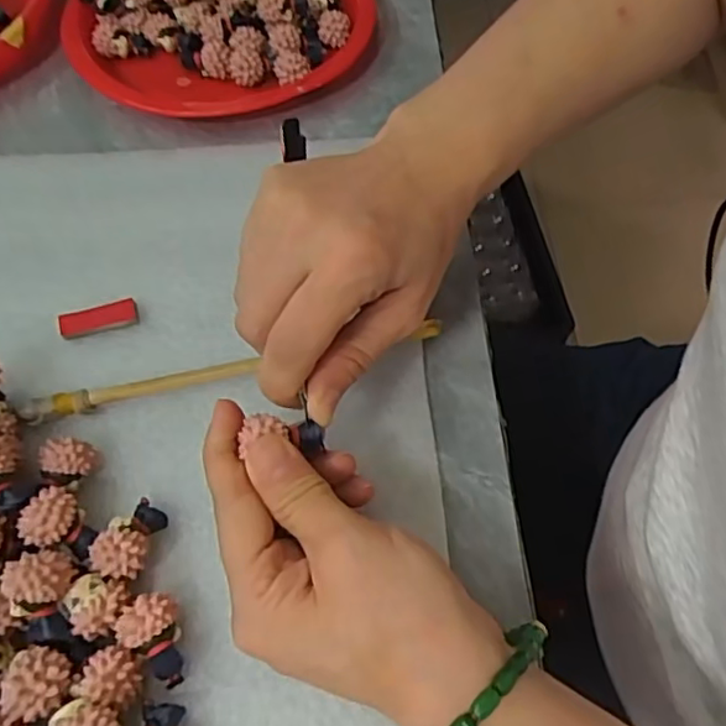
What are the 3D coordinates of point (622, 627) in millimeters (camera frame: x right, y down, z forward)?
(134, 135, 356)

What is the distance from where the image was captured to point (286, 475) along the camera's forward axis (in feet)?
0.772

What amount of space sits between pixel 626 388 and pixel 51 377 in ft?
1.114

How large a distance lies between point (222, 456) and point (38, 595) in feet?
0.246

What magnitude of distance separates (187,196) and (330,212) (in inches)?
6.15

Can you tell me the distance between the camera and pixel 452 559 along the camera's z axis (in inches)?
10.93

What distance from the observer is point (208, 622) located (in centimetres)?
26.8

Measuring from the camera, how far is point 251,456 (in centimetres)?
23.5

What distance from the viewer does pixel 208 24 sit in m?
0.414

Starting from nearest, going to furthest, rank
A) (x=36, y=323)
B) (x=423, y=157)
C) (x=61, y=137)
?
(x=423, y=157) < (x=36, y=323) < (x=61, y=137)

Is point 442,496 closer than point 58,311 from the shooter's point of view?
Yes

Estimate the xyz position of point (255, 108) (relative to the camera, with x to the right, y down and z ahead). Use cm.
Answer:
(-5.9, -14.2, 38.5)

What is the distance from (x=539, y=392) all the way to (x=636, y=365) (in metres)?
0.088

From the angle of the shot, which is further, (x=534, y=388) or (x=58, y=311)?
(x=534, y=388)

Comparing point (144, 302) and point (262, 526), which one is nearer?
point (262, 526)

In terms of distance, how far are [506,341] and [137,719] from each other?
3.231 feet

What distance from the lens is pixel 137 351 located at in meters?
0.327

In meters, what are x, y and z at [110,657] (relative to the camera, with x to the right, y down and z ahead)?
(-0.083, 0.097, 0.248)

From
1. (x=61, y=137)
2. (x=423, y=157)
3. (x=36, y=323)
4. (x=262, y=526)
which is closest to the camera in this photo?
(x=262, y=526)

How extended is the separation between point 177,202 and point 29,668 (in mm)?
222

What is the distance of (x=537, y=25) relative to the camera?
0.280 meters

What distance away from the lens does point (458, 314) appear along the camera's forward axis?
0.330 m

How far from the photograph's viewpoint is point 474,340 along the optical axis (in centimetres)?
32.5
